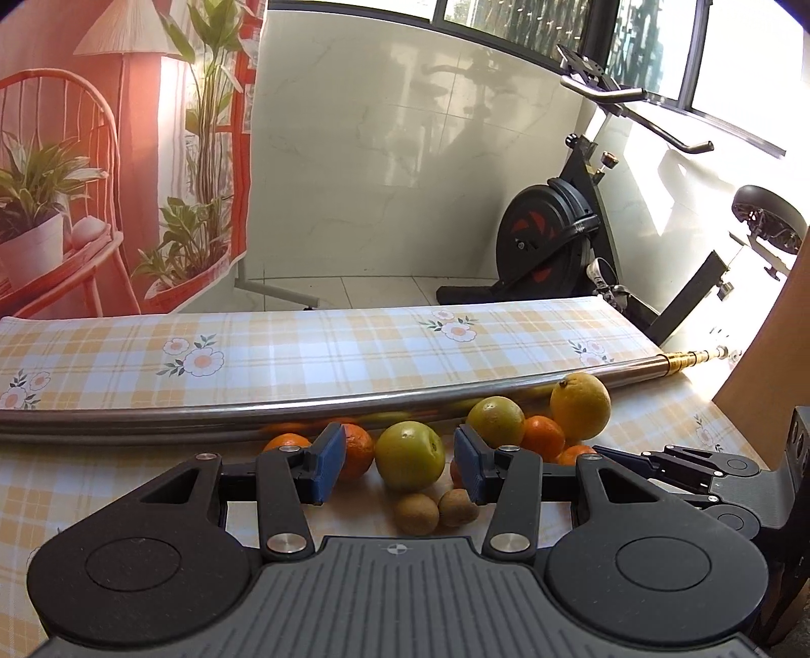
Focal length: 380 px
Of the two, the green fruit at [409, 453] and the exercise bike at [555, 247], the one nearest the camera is the green fruit.
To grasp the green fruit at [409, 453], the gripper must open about 1.8 inches.
